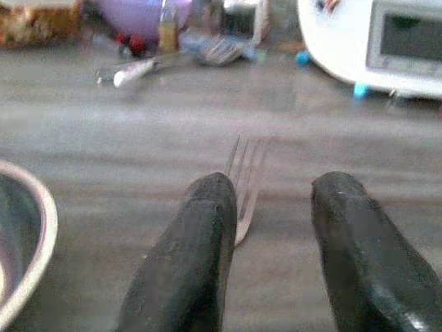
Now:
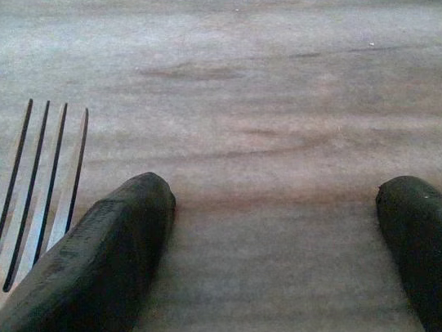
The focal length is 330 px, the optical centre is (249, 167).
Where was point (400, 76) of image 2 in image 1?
[393, 150]
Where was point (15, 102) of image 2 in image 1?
[193, 144]
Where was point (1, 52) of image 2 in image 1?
[172, 121]
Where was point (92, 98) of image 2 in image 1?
[232, 146]
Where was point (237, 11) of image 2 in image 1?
[295, 113]
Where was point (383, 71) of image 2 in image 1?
[384, 147]
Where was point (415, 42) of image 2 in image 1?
[399, 136]
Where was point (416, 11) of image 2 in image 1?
[397, 121]
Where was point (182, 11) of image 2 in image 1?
[264, 110]
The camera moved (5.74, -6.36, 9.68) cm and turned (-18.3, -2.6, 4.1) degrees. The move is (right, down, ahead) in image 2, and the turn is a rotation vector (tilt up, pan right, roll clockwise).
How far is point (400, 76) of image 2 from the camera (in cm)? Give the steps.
Same point in image 1: (393, 150)
Lens distortion: small
Without the rotation = (393, 150) rotated by (18.3, 2.6, -4.1) degrees = (418, 25)
Disparity in y = 25 − 76 = -51 px
Pixels from centre = 25 − 167 = -142 px
Depth = (focal length × move down − pixels from centre × move ahead) ÷ disparity = (330 × (-6.36) − (-142) × 9.68) ÷ (-51) = (-2098.8 − (-1374.56)) ÷ (-51) = -724.24 ÷ (-51) = 14.2 cm
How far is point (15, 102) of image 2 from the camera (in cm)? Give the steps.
Same point in image 1: (193, 144)
Lens distortion: small
Without the rotation = (193, 144) rotated by (18.3, 2.6, -4.1) degrees = (199, 36)
Disparity in x = 199 − 15 = 184 px
Pixels from centre = 199 − 249 = -50 px
Depth = (focal length × move right − pixels from centre × move ahead) ÷ disparity = (330 × 5.74 − (-50) × 9.68) ÷ 184 = (1894.2 − (-484)) ÷ 184 = 2378.2 ÷ 184 = 12.9 cm
